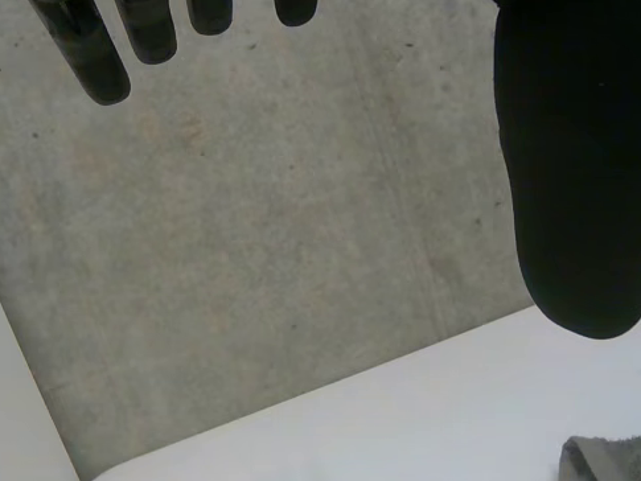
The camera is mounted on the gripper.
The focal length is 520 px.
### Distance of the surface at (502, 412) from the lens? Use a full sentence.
The camera is separated from the surface at (502, 412) by 59.2 cm.

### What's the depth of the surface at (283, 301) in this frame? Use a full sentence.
The distance between the lens and the surface at (283, 301) is 74.9 cm.

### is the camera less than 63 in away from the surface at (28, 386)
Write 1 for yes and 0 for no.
1

